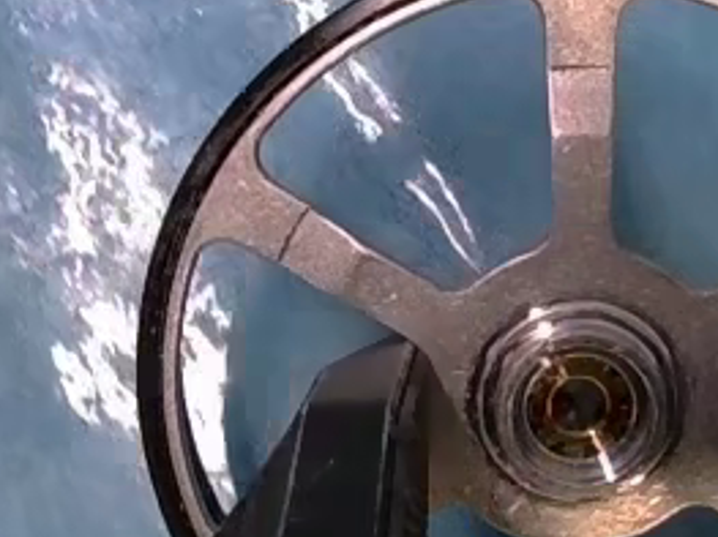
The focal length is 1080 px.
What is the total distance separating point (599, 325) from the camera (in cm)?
9.4

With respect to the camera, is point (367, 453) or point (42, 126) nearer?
point (367, 453)

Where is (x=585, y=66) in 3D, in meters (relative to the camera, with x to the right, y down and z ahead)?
(0.020, -0.018, 0.093)

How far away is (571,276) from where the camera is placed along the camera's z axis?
94mm

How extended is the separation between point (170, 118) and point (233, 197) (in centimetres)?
4.5

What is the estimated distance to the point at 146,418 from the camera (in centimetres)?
10.4

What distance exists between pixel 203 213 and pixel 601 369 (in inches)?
1.51

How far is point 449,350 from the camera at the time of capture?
96mm

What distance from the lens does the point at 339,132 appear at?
0.140 meters

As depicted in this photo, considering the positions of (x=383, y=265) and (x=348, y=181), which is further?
(x=348, y=181)

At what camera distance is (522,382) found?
0.095 m

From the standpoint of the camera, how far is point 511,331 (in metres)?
0.095

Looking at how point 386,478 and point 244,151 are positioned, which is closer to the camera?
point 386,478

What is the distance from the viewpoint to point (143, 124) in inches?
5.47

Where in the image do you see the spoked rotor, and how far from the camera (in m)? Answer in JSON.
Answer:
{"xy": [577, 353], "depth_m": 0.094}

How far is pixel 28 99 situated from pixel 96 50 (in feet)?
0.035

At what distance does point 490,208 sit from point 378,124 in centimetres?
1.8

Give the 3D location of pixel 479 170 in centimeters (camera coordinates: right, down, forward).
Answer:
(1.6, -1.3, 13.8)
